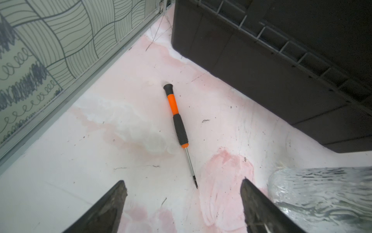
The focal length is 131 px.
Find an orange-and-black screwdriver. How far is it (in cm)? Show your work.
Location: (178, 121)
Edge pixels: (167, 84), (196, 187)
Size in the image = √((196 − 167)² + (187 − 84)²) = 107 px
Physical size ≈ 14.5 cm
Distance = focal length × physical size / size in the image = 131 × 14.5 / 107 = 17.8 cm
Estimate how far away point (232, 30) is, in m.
0.177
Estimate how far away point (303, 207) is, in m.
0.150
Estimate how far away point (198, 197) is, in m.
0.166
